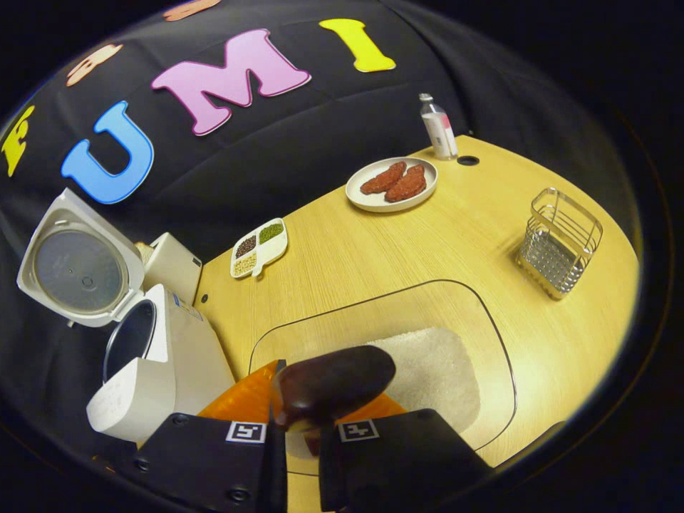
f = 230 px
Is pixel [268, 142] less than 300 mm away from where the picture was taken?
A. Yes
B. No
B.
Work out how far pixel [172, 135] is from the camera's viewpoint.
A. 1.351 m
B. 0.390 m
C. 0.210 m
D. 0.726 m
B.
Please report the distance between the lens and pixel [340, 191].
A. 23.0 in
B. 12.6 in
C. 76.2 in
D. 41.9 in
A.
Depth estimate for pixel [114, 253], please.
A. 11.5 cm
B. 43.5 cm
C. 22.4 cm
C.
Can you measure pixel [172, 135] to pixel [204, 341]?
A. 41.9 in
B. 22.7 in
B.
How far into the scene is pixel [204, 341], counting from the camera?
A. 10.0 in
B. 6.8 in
A.
